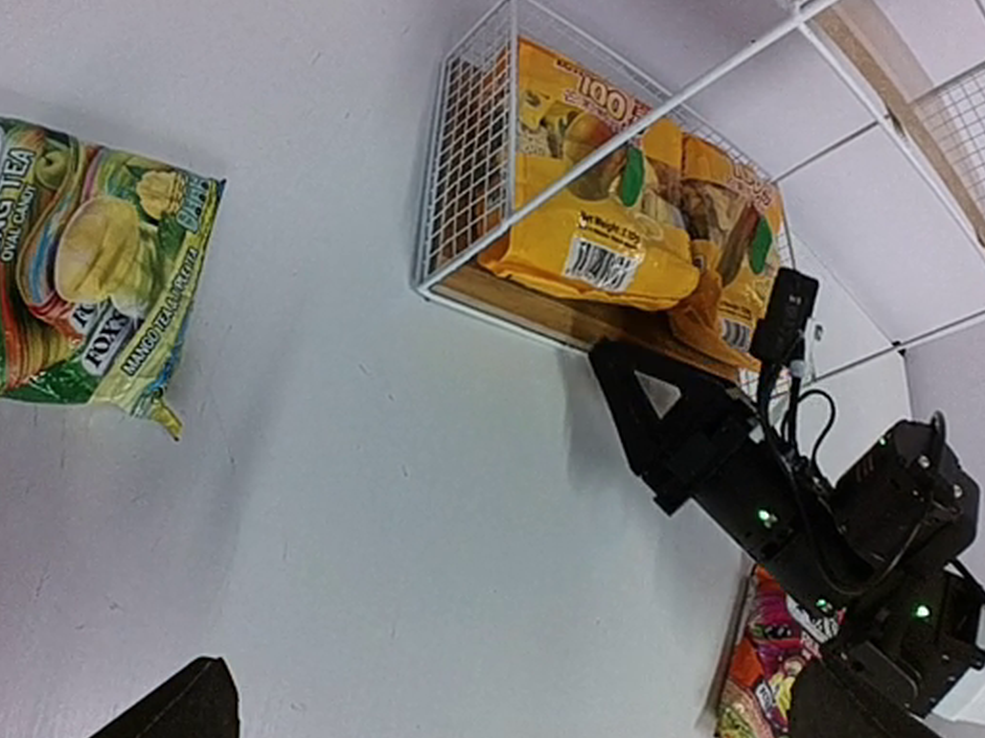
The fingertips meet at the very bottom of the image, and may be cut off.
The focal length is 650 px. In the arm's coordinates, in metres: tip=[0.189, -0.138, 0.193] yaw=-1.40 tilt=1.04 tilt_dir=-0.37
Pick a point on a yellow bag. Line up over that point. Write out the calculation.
Yellow bag: pixel (733, 207)
Going straight down, the gripper lands at: (201, 634)
Offset right in the picture ≈ 0.287 m
Offset up in the picture ≈ 0.288 m
Picture right, in the arm's axes = (cos(yaw), sin(yaw)) = (cos(-1.40), sin(-1.40)) = (0.170, -0.985)
Picture up, in the arm's axes = (-sin(yaw), cos(yaw)) = (0.985, 0.170)
Move = offset right × picture right + offset up × picture up = 0.287 × (0.170, -0.985) + 0.288 × (0.985, 0.170) = (0.332, -0.234) m
Target = tip + move = (0.189, -0.138) + (0.332, -0.234) = (0.521, -0.372) m
Distance to move = √(0.332² + (-0.234)²) = 0.406 m
Lined up before the move (within 0.02 m)? 0.406 ≥ 0.02, so no
